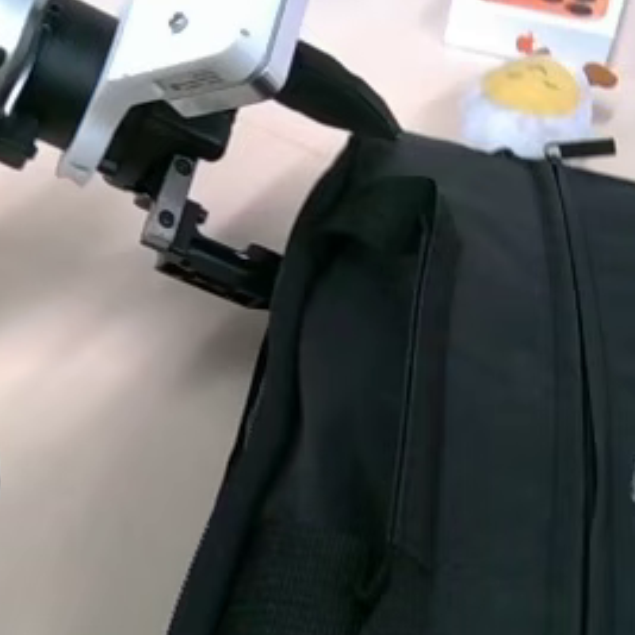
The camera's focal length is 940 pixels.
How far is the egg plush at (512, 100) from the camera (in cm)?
43.6
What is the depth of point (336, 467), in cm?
25.9
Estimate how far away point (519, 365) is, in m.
0.296
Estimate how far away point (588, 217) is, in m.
0.361
